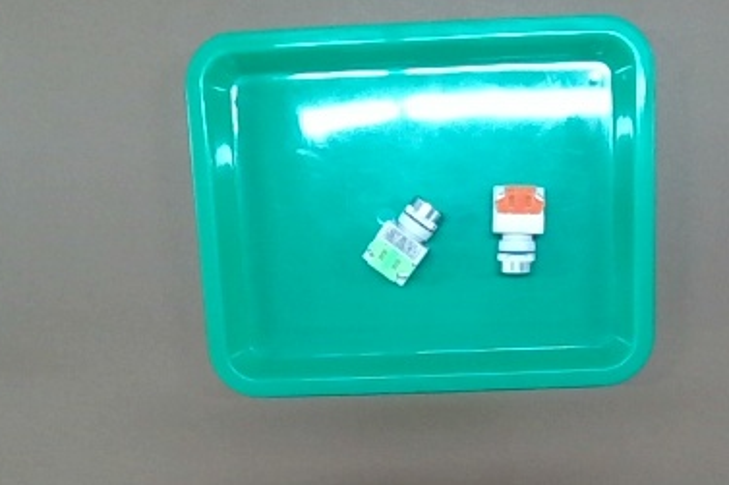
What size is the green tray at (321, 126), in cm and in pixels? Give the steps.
Actual size ≈ 33.0 cm
Opposite edges: (198, 215), (654, 198)
Size in pixels = √((654 − 198)² + (215 − 198)²) = 456 px
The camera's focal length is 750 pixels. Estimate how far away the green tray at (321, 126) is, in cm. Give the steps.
Depth = focal length × actual size ÷ size in pixels = 750 × 33.0 ÷ 456 = 54.3 cm
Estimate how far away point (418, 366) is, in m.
0.568
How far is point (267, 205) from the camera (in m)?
0.570
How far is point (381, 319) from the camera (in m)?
0.581
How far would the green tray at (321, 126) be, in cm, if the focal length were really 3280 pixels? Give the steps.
Depth = focal length × actual size ÷ size in pixels = 3280 × 33.0 ÷ 456 = 237.4 cm
